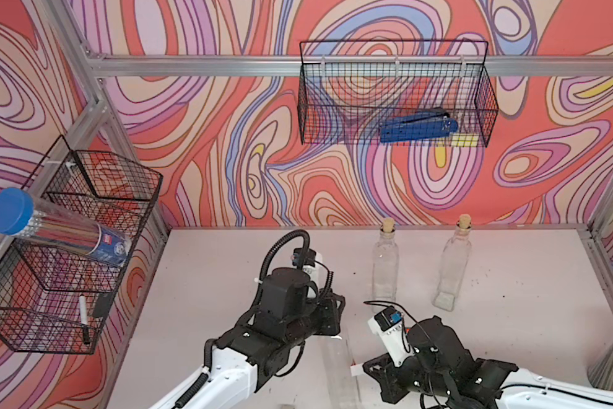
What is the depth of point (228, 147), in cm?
107.5
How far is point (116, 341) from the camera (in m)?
1.036
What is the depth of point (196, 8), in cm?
85.0
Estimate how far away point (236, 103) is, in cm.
99.2
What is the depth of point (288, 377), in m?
0.713
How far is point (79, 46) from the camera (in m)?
0.860
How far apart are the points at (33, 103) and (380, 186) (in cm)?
73.0
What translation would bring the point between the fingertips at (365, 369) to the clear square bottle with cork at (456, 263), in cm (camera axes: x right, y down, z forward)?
18.9, -19.5, 11.3
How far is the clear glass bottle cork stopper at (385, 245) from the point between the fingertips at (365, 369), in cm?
24.6
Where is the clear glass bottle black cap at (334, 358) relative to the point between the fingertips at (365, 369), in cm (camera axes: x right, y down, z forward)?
-5.5, -1.8, 0.4
